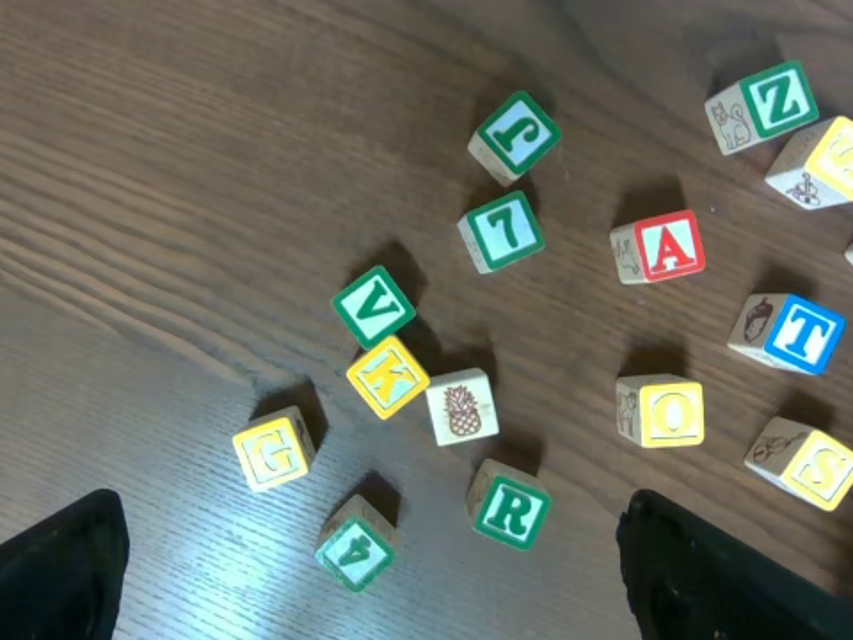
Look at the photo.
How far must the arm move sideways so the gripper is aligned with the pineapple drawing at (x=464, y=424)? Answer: 1.8 in to the right
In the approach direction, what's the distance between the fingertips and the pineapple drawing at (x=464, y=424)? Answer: 6.1 in
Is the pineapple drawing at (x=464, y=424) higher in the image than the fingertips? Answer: Yes
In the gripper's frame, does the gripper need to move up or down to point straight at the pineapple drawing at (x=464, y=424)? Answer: Down
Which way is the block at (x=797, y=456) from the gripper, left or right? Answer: Right
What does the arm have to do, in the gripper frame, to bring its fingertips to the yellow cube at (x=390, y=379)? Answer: 0.4 in to the right, 3.0 in down and 6.5 in forward
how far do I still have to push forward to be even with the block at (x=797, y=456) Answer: 5.8 in
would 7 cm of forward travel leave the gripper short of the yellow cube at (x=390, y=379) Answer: Yes
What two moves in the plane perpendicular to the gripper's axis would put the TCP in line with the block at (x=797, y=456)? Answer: 8.1 in to the right and 4.2 in down
